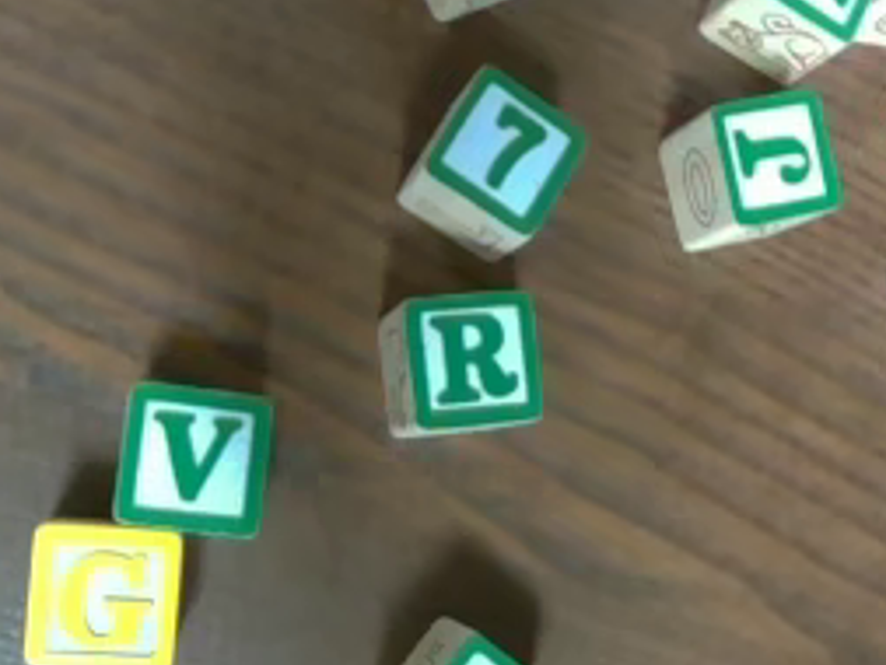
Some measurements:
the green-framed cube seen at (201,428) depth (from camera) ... 242 mm
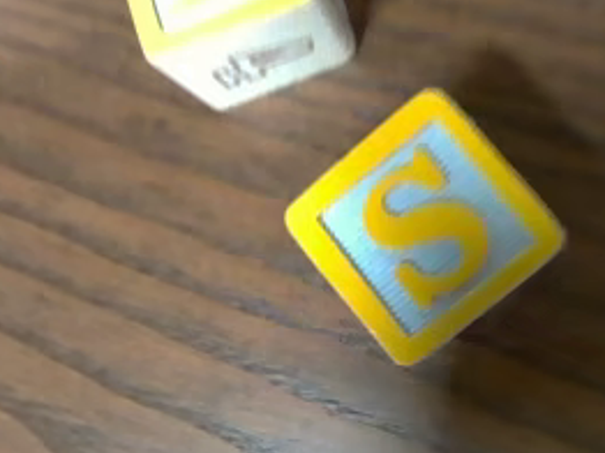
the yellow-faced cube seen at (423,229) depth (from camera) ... 108 mm
